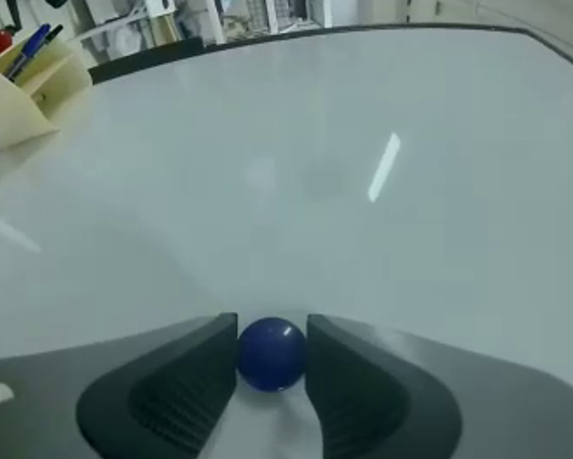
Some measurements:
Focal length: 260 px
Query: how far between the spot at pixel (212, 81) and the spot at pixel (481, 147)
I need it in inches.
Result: 10.6 in.
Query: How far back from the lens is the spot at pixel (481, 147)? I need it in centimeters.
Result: 17.2 cm.
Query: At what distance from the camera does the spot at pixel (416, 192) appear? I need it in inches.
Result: 6.2 in.
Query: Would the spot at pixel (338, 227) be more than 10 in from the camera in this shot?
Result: No.
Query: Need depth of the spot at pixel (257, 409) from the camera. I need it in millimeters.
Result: 113 mm.
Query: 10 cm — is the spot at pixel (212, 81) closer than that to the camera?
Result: No.
